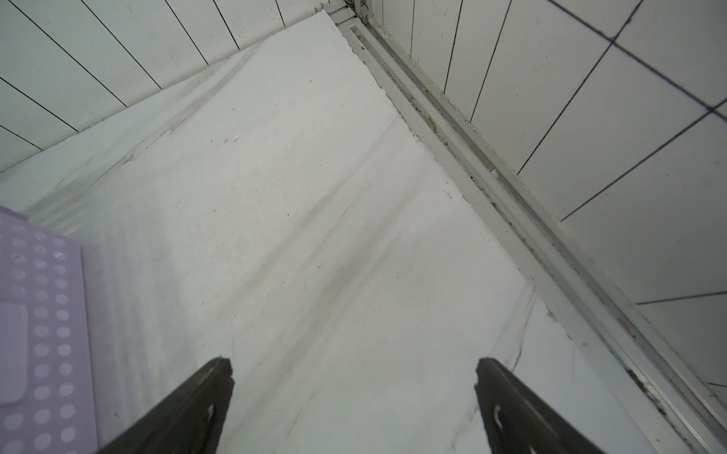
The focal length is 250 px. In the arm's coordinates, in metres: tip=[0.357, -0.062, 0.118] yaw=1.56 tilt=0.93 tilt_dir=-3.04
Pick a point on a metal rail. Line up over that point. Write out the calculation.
Metal rail: pixel (491, 165)
Spot straight below the gripper: (376, 366)
Gap right in the image ≈ 0.128 m
Gap up in the image ≈ 0.183 m
Image right, in the arm's axes = (cos(yaw), sin(yaw)) = (cos(1.56), sin(1.56)) = (0.011, 1.000)
Image up, in the arm's axes = (-sin(yaw), cos(yaw)) = (-1.000, 0.011)
Move = gap right · image right + gap up · image up = 0.128 · (0.011, 1.000) + 0.183 · (-1.000, 0.011) = (-0.182, 0.130) m
New position = tip + move = (0.357, -0.062) + (-0.182, 0.130) = (0.175, 0.068) m
Distance to move = √((-0.182)² + 0.130²) = 0.224 m
Lined up before the move (within 0.02 m)? 0.224 ≥ 0.02, so no
